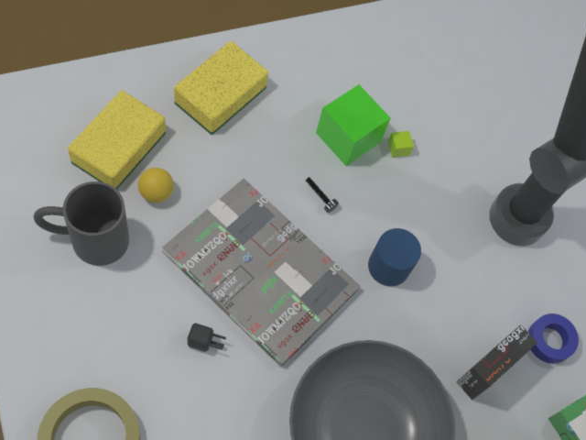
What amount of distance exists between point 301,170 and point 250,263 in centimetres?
15.3

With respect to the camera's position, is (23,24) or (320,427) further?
(23,24)

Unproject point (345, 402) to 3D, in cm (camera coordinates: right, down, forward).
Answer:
(6.0, 20.8, 96.1)

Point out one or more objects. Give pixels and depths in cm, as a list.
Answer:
- cylinder (394, 257): 98.6 cm
- plug (203, 338): 94.9 cm
- ball (156, 184): 100.8 cm
- box (496, 362): 93.5 cm

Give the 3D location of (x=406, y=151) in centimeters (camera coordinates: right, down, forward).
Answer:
(14.9, -8.9, 110.0)

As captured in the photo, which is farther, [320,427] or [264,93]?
[264,93]

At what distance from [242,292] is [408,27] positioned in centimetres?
47.3

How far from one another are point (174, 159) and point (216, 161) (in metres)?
0.05

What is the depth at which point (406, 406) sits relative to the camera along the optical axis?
96.3cm

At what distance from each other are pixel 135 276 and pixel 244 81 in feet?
0.94

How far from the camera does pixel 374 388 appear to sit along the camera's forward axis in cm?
97.1

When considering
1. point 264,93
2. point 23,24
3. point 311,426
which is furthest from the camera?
point 23,24

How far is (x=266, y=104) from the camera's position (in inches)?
44.11

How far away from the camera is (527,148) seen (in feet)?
3.74

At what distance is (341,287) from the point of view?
1008 millimetres

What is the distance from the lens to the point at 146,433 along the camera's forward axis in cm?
92.6

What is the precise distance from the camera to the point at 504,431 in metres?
0.97

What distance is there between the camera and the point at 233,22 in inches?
86.26
